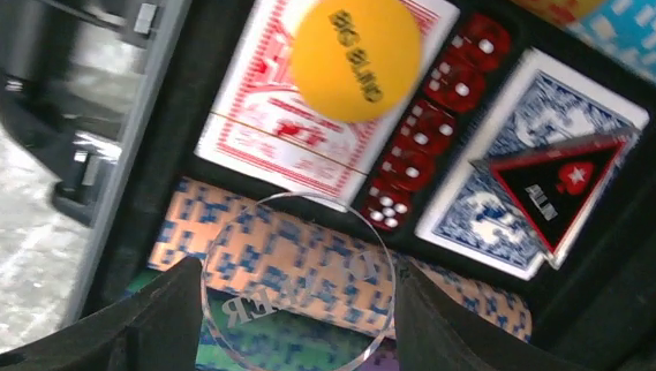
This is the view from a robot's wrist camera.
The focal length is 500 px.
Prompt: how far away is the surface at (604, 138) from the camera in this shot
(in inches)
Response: 8.3 in

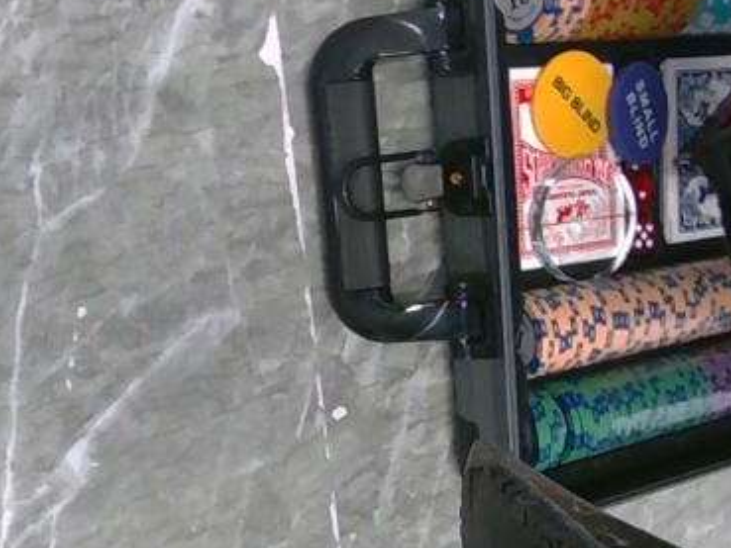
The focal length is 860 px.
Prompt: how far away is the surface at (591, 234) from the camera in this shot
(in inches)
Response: 16.6 in

